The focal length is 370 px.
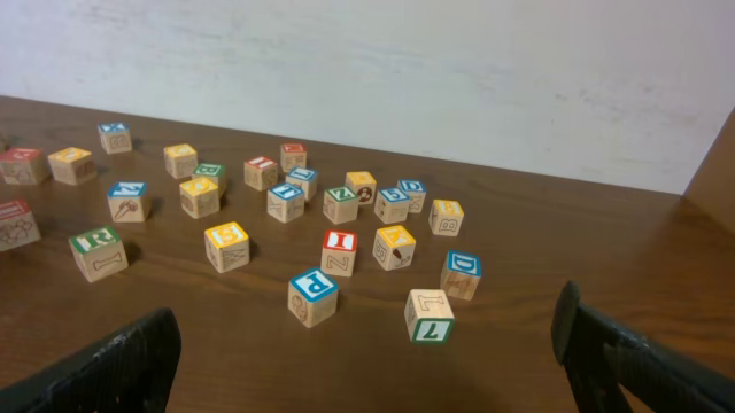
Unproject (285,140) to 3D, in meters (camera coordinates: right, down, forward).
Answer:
(-0.127, -0.104, 0.605)

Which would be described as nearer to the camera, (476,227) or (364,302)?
(364,302)

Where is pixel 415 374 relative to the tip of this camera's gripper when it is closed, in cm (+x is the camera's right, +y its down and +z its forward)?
(3.8, 9.0, 17.9)

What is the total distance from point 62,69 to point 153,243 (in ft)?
1.390

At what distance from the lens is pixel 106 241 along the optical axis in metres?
0.305

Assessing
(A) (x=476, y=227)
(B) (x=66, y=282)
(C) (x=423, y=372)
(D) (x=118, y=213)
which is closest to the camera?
(C) (x=423, y=372)

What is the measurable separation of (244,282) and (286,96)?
13.74 inches

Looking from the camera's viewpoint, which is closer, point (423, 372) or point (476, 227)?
point (423, 372)

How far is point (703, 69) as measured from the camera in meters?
0.543

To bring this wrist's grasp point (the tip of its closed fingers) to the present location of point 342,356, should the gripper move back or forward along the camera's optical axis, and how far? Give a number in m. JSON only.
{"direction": "forward", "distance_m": 0.184}

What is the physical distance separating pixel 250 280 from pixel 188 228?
0.102 meters

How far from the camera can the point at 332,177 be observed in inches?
20.42

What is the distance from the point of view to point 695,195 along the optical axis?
624mm

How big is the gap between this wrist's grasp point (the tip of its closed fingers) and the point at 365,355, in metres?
0.203

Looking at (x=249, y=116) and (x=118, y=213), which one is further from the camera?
(x=249, y=116)

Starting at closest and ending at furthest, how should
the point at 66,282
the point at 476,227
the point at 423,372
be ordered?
the point at 423,372 → the point at 66,282 → the point at 476,227

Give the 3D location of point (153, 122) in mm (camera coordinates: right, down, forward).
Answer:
(-336, -132, 593)

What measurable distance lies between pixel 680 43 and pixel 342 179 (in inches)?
20.39

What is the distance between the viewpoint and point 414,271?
37.4 centimetres

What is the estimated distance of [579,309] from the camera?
8.4 cm

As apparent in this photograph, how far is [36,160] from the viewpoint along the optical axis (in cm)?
40.2

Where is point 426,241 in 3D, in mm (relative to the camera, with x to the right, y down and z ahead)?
(71, 42, 420)

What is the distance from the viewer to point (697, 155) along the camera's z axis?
0.610 meters

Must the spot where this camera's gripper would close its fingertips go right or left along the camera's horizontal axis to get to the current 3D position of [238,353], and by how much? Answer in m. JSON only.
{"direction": "left", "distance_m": 0.090}

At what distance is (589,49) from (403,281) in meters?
0.449

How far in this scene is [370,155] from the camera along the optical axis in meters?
0.599

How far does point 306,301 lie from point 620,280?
352 millimetres
